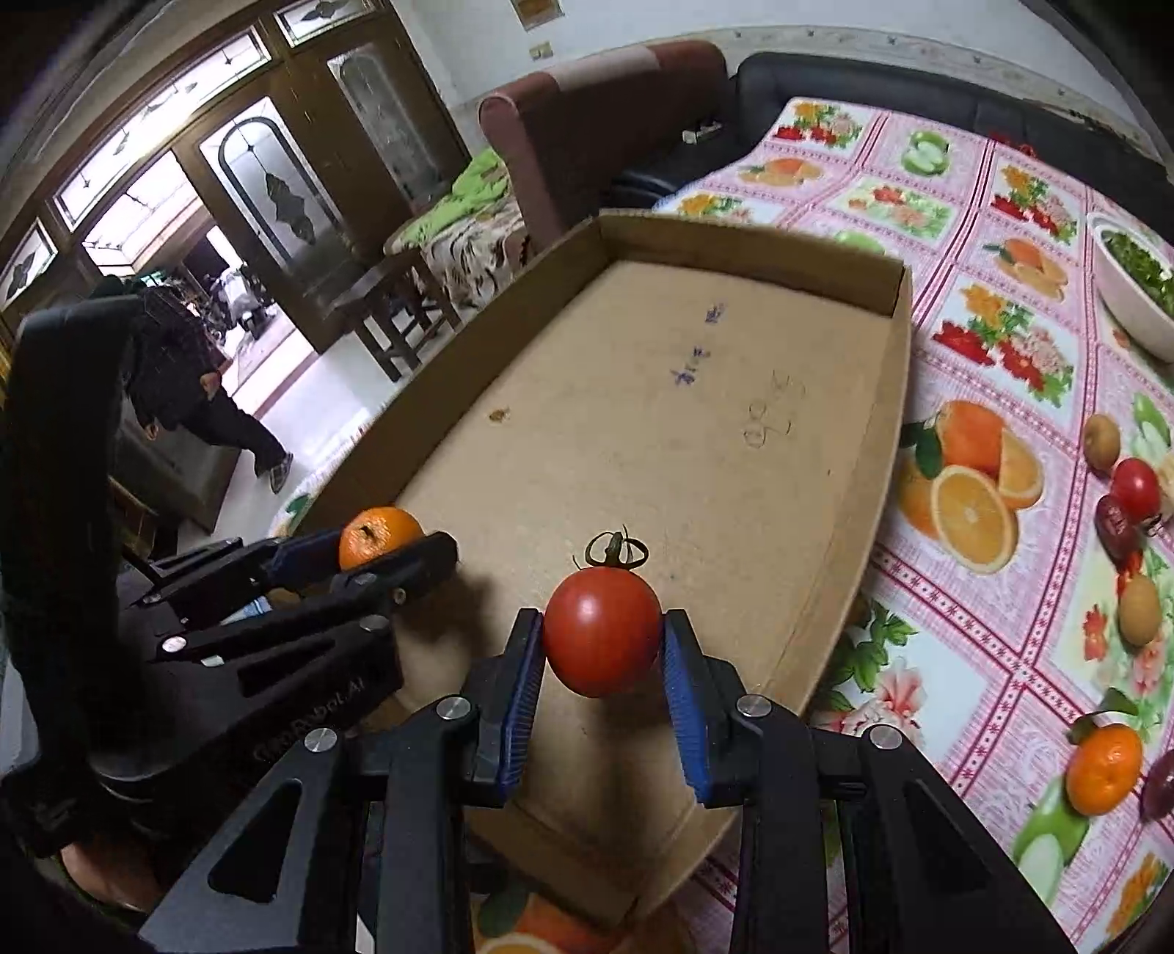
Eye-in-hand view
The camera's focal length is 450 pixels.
If a caption for this image read 'the small red tomato located at <601, 627> is on the right, the fruit located at <376, 531> is on the left', would the caption contain an error? Answer: no
Switching sharp focus from the small red tomato located at <601, 627> to the fruit located at <376, 531>, should the focus distance move nearer or farther? Answer: farther
If I put my fingers on the left side of the fruit located at <376, 531>, from the camera's view, are they between the fruit located at <376, 531> and the small red tomato located at <601, 627>? Answer: no
